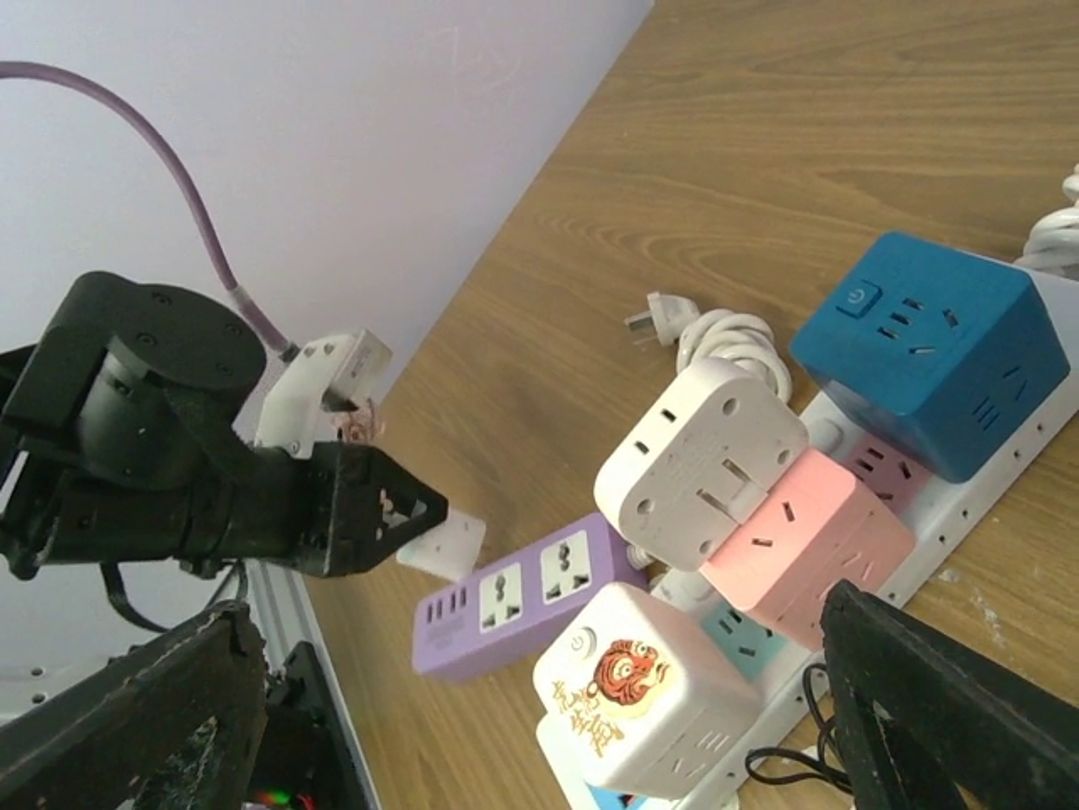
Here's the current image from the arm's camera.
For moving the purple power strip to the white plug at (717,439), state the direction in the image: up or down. Up.
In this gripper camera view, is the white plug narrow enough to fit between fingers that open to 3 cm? No.
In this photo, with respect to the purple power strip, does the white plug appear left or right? Right.
